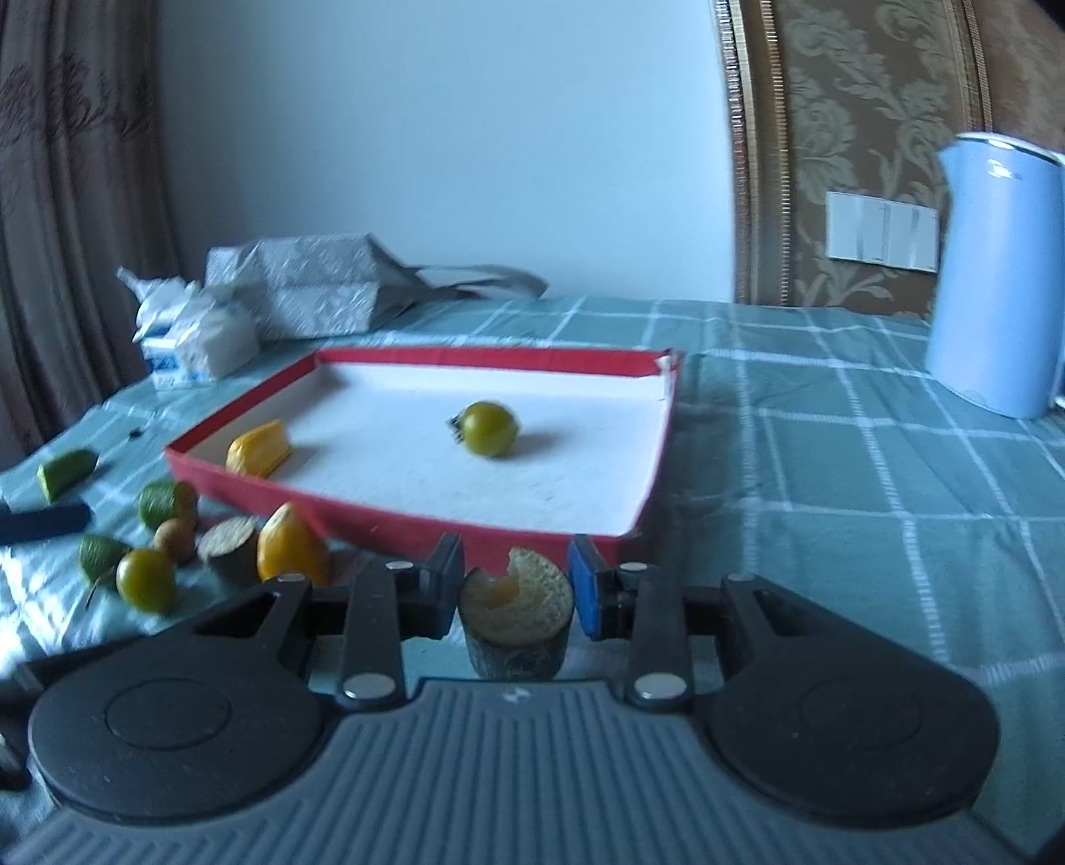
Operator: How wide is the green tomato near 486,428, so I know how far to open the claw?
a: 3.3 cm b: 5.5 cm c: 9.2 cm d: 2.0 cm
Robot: a
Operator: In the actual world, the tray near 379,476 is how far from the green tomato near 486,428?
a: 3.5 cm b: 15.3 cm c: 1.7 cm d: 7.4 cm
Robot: d
